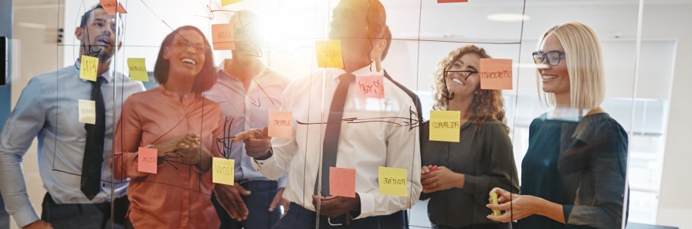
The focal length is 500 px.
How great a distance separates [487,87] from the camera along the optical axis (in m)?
1.39

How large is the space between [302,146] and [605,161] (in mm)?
866

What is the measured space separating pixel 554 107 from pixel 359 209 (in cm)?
63

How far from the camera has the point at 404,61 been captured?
4.82 ft

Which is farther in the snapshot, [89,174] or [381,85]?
[89,174]

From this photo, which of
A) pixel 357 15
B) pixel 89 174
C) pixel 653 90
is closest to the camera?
pixel 653 90

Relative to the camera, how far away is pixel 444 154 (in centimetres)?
145

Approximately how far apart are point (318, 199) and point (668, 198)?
3.18 feet

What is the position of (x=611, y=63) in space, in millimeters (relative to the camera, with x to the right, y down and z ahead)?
(677, -129, 1302)

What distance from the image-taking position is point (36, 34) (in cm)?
199

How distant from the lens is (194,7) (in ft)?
5.67

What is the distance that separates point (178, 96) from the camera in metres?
1.79

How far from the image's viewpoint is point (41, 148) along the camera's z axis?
6.63ft

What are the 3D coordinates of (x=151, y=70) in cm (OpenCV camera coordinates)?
(-70, -16, 181)

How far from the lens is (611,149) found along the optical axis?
1321 mm

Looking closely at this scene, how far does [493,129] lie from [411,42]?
1.10 ft

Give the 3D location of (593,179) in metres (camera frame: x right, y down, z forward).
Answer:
(0.65, 0.17, 1.33)

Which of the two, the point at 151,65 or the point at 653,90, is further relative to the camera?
the point at 151,65

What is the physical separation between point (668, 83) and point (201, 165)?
1.44m

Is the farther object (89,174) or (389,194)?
(89,174)

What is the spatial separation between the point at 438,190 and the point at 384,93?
324 millimetres

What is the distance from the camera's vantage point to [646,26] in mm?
1303

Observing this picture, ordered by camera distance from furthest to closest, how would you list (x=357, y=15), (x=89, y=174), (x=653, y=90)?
1. (x=89, y=174)
2. (x=357, y=15)
3. (x=653, y=90)
